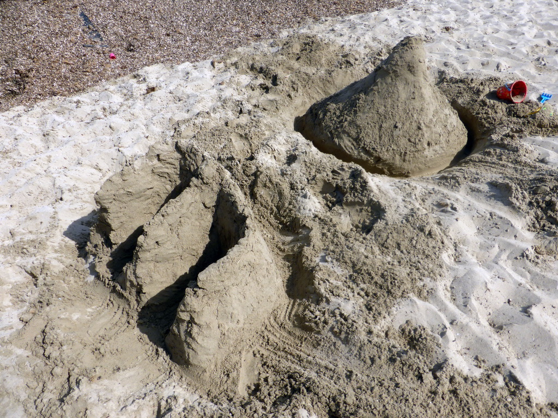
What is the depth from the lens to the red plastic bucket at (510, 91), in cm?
360.7
